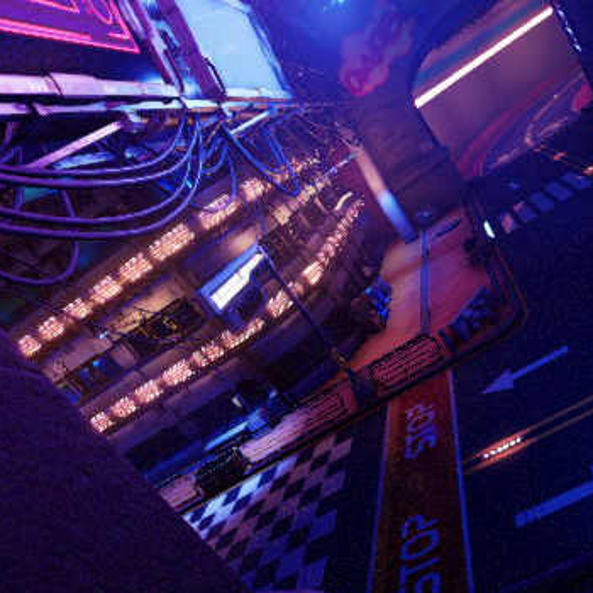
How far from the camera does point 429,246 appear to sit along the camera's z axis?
3532cm

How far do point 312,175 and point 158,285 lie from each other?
16946mm

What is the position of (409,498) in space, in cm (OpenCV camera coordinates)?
(303, 540, 1394)

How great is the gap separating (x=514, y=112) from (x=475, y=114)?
24.1 feet

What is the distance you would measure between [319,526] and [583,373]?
871 cm

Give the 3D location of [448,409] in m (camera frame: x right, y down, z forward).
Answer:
(4.83, 3.58, 16.47)

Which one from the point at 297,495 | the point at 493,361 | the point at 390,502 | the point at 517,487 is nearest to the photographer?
the point at 517,487

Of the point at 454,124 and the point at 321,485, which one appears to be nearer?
the point at 321,485

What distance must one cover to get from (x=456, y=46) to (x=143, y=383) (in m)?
50.7

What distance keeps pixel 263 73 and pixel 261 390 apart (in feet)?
47.4

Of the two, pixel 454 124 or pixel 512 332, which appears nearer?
pixel 512 332

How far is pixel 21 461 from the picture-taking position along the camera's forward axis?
119 inches

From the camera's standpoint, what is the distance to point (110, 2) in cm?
1018

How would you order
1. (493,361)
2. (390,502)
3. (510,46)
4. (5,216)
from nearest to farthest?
(5,216) → (390,502) → (493,361) → (510,46)

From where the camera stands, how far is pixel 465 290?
23.9 meters

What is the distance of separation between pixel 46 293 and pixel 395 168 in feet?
85.6

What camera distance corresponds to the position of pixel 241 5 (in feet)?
58.5

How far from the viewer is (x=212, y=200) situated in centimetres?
2428

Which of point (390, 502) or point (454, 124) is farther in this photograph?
point (454, 124)

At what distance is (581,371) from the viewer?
13.4 m

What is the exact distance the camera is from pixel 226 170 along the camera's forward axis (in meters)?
25.7

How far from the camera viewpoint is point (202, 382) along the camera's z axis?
2633 centimetres

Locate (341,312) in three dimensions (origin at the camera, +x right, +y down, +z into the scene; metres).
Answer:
(2.41, 0.85, 27.29)
